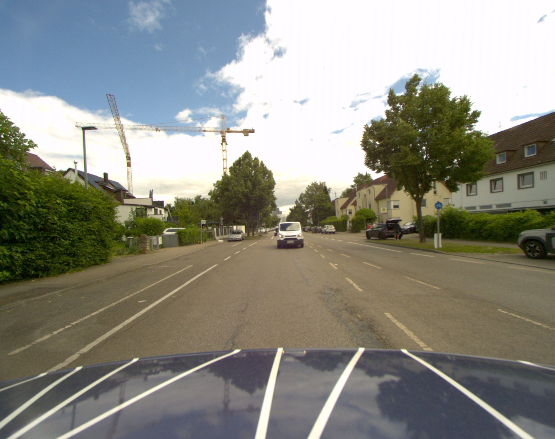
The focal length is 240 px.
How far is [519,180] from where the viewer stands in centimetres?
2261

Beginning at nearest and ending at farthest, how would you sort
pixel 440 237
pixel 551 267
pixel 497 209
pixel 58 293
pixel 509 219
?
pixel 58 293 < pixel 551 267 < pixel 509 219 < pixel 440 237 < pixel 497 209

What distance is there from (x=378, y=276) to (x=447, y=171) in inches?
480

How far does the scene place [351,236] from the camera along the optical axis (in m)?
33.9

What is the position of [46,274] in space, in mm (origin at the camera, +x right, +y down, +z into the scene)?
(-7810, 1863, 8220)

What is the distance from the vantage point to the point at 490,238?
627 inches

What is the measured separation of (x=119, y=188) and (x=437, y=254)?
4888cm

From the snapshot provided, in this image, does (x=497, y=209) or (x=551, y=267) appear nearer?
(x=551, y=267)

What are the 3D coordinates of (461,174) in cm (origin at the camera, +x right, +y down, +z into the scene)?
(1090, -261, 1414)

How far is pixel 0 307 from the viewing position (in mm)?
5425

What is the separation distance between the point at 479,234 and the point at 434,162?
6972 millimetres

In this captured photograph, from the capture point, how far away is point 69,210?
886 centimetres

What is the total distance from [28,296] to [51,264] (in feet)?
7.30

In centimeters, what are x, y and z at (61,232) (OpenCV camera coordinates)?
(-751, 47, 851)

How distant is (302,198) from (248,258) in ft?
214

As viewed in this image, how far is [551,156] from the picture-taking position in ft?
67.1

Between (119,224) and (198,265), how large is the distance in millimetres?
4464

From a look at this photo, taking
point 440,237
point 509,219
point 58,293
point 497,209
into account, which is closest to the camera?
point 58,293

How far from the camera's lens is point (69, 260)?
9065 mm

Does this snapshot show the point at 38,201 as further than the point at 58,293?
Yes

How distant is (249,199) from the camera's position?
36712 mm

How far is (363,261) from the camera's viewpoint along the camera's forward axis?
1083cm

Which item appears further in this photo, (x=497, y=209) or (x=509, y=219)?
(x=497, y=209)
